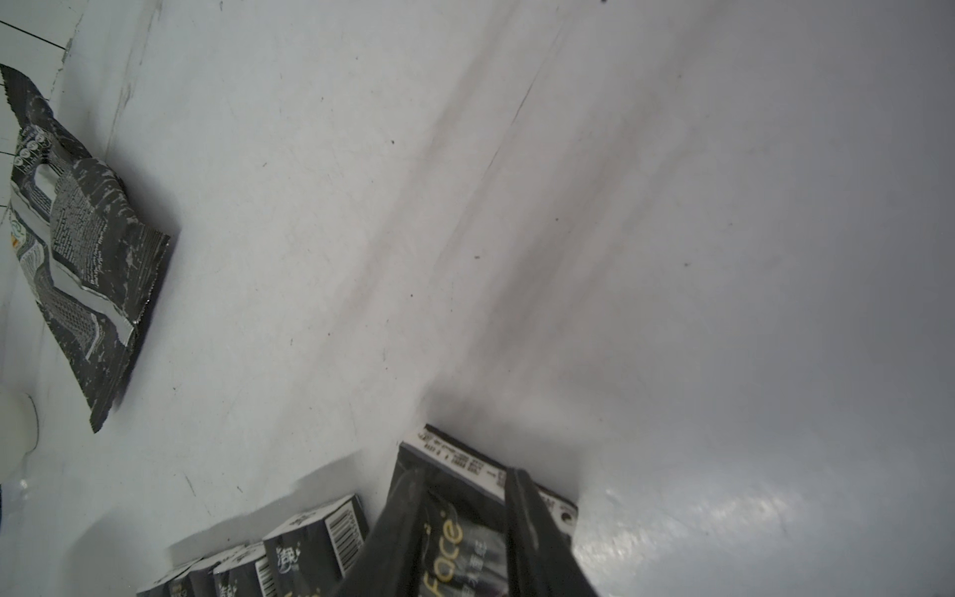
> In tool terms, how much left/right and up/down until the tool tip points at the black packet @ column 313, row 548? Answer in a sentence.
Lining up the fingers on the black packet @ column 313, row 548 means moving them 2.5in to the left and 2.4in down.
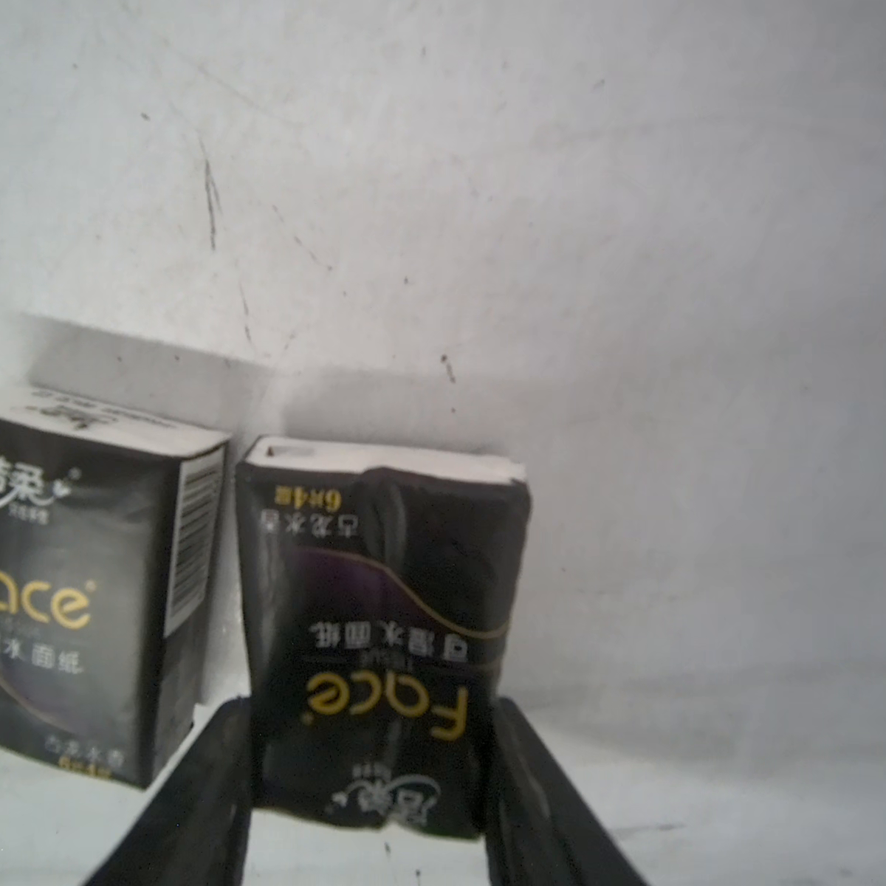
> In tool terms, how much left/right and up/down until the tool tip points at the black foil pouch @ column 379, row 533? Answer in a sentence.
Lining up the fingers on the black foil pouch @ column 379, row 533 means moving them 0.0in to the right and 1.7in up.
